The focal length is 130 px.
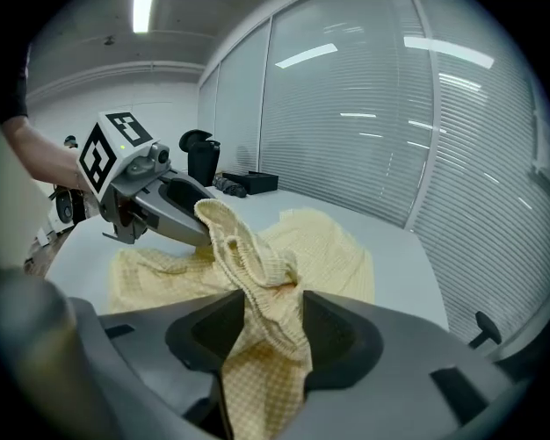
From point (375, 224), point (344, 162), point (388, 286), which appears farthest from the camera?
point (344, 162)

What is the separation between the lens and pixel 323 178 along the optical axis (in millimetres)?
690

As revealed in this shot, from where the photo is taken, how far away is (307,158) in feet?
2.385

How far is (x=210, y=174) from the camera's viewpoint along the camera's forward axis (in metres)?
1.002

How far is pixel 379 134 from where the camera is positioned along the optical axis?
0.424 metres

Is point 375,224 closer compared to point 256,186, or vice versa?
point 375,224

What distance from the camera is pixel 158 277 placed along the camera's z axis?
13.3cm

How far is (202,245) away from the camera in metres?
0.139

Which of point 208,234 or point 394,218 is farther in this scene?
point 394,218

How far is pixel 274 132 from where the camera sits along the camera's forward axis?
84.8 cm

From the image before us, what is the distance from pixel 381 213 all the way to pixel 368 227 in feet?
0.676

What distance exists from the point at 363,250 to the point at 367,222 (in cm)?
22.5

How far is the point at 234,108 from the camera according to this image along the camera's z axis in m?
1.111

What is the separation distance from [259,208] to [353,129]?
0.570m

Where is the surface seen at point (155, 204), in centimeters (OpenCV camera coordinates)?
(-11.9, -1.7, 10.6)

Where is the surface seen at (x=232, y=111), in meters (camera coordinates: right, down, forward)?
(-0.445, -1.141, 1.143)

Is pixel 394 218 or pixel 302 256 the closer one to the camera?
pixel 302 256

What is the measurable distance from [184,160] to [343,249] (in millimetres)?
3082

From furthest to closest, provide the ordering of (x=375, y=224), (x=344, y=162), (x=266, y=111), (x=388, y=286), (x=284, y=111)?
(x=266, y=111) → (x=284, y=111) → (x=344, y=162) → (x=375, y=224) → (x=388, y=286)

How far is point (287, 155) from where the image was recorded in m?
0.828

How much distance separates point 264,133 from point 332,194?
0.704m

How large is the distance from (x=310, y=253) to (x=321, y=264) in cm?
3.1

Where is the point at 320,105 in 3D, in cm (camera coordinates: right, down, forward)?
(24.3, -61.7, 56.9)
